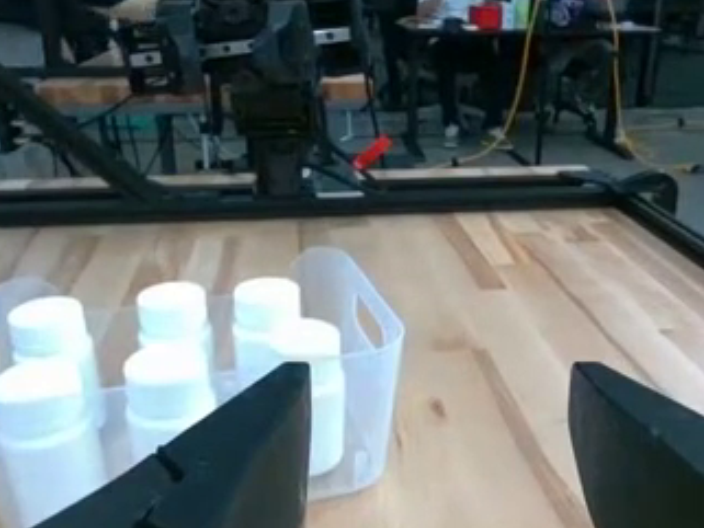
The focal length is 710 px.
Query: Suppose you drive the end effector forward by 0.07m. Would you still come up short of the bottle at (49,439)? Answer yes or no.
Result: yes
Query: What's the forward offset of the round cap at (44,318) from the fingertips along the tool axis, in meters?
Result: 0.173
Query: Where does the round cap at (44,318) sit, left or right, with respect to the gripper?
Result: left
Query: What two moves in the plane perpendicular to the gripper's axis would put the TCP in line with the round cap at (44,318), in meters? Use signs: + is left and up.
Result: +0.152, -0.061
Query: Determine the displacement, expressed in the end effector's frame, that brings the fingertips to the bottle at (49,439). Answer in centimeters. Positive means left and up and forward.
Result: +14.5, -10.2, +14.6
